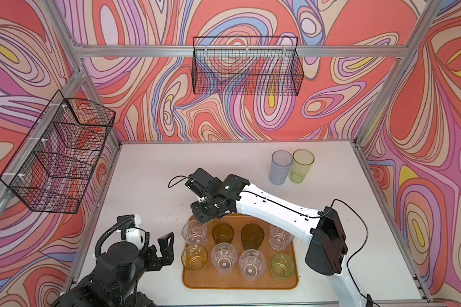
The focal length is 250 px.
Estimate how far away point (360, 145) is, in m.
1.27
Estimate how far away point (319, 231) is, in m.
0.50
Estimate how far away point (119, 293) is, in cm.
49.4
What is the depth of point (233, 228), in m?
0.86
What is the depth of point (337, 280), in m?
0.58
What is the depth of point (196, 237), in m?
0.92
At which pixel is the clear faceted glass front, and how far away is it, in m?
(223, 256), 0.870 m
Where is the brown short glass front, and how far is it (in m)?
(221, 232), 0.858 m
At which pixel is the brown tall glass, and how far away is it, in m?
(252, 234), 0.856 m
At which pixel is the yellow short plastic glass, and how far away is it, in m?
(194, 257), 0.870 m
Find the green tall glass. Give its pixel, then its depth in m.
(303, 159), 0.983 m
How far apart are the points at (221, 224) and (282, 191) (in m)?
0.33
